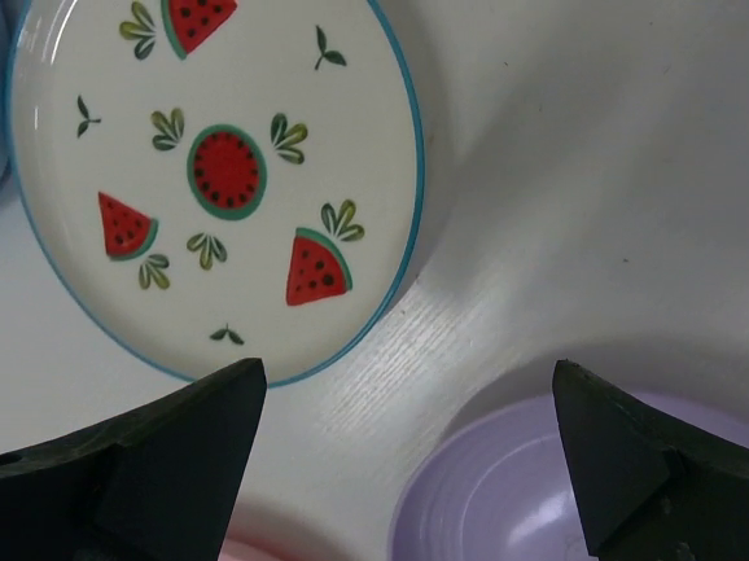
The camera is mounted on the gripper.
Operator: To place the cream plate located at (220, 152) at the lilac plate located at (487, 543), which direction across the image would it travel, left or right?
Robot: Right.
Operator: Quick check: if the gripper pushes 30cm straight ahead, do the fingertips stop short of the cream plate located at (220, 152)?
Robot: No.
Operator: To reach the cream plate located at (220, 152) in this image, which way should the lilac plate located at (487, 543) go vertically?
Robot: Up.
